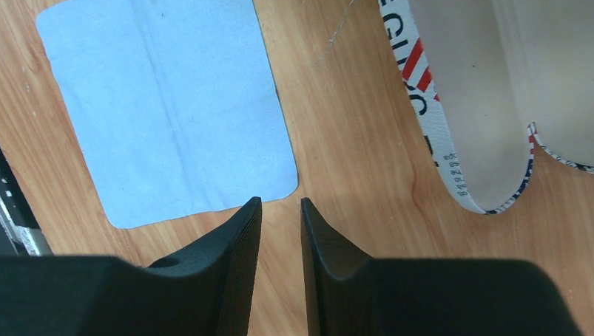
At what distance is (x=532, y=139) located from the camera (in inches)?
5.74

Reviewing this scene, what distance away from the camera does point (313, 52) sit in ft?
0.536

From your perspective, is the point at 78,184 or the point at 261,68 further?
the point at 78,184

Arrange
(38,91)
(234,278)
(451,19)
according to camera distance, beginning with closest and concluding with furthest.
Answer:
(234,278)
(451,19)
(38,91)

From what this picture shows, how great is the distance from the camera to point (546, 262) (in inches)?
6.48

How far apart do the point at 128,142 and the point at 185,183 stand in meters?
0.044

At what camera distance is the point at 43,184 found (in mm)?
214

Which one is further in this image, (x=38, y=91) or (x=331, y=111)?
(x=38, y=91)

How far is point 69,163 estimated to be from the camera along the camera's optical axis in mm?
206

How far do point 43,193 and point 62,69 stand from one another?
0.088 metres

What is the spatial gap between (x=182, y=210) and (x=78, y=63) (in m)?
0.109

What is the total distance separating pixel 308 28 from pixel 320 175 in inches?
3.04

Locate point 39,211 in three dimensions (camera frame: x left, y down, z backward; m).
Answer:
(0.181, 0.031, -0.220)

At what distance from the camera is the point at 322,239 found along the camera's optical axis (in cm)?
9.5

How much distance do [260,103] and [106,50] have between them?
9.9cm

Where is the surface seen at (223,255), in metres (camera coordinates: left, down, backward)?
(0.019, 0.022, -0.082)

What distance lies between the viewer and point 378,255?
18.1 centimetres

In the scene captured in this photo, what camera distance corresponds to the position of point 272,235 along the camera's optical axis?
0.190 meters

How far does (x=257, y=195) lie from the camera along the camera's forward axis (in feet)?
0.609

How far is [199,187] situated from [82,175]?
84 mm

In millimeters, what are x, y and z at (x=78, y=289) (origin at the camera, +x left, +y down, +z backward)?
(22, 12, -31)

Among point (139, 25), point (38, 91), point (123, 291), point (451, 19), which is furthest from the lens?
point (38, 91)

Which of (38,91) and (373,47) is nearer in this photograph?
(373,47)
